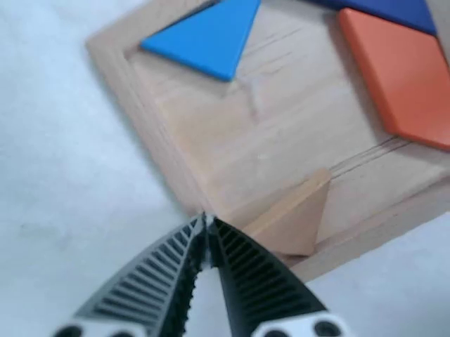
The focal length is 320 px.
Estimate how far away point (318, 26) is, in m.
0.11
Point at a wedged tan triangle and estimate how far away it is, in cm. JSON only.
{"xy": [292, 214], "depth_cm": 12.6}
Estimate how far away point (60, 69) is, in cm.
11.2
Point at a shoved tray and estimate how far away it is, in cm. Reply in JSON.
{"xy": [140, 106], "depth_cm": 11.6}
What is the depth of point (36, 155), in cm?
12.0
